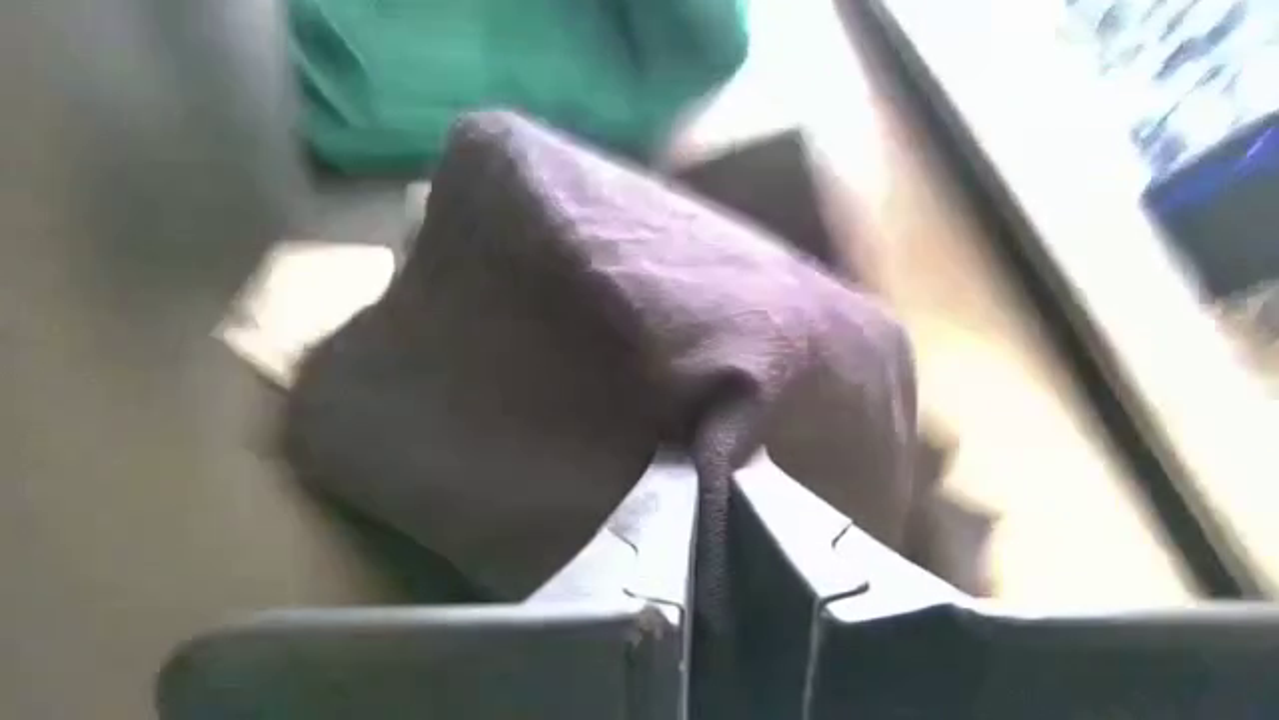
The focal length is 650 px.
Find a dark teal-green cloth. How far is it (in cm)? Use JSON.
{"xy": [602, 63], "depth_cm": 26.4}
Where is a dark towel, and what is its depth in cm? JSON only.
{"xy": [596, 327], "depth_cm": 12.2}
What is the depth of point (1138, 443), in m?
0.335
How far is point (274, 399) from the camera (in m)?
0.181
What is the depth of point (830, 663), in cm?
5.7
